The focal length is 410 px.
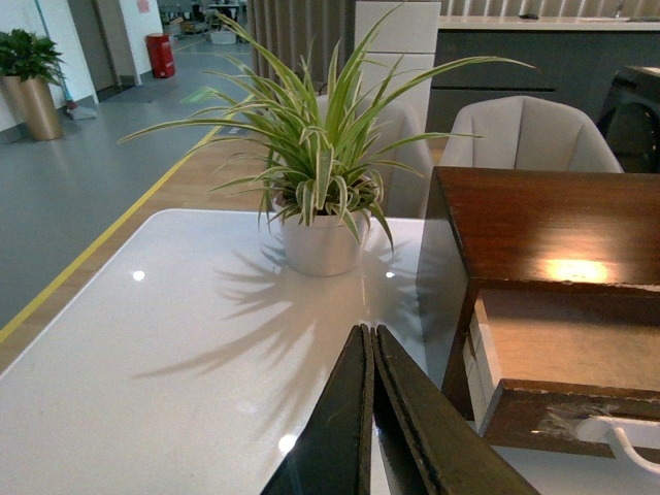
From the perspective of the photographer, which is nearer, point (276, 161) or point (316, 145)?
point (316, 145)

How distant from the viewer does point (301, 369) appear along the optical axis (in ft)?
1.731

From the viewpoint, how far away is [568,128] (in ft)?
3.453

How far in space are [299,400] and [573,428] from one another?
11.46 inches

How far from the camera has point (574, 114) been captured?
1058 mm

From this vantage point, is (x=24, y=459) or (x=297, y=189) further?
(x=297, y=189)

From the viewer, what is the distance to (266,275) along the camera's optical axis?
694 millimetres

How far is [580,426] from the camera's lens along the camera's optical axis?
0.290 meters

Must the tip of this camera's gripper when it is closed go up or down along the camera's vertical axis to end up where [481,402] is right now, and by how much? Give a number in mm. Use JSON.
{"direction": "down", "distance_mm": 97}

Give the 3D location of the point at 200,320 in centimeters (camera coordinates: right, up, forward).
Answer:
(-18.9, -9.8, 60.2)

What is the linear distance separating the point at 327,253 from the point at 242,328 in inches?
6.80

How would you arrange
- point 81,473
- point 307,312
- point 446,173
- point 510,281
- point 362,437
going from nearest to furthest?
point 362,437, point 510,281, point 81,473, point 446,173, point 307,312

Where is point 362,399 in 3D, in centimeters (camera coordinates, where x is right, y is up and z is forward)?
(0.6, -2.6, 7.3)

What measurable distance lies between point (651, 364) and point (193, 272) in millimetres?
622

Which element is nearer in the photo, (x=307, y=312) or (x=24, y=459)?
(x=24, y=459)

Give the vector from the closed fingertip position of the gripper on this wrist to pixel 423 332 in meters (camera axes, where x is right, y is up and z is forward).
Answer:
(0.123, -0.090, 0.476)

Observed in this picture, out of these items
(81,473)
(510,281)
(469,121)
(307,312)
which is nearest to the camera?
(510,281)

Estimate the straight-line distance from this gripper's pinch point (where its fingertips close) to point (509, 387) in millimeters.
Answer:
222

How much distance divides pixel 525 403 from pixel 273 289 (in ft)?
1.459

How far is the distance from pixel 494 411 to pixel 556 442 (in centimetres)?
6.1

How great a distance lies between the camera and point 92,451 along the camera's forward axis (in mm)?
434

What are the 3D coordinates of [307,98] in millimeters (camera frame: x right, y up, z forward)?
(-30, 214, 567)

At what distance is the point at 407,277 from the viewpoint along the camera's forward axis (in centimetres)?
69.1

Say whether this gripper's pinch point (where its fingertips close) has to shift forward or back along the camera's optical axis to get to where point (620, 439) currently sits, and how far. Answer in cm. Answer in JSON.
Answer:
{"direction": "forward", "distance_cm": 17.9}

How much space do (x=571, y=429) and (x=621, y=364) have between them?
123 millimetres

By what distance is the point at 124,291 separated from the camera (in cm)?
65.8

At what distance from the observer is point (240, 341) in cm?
56.7
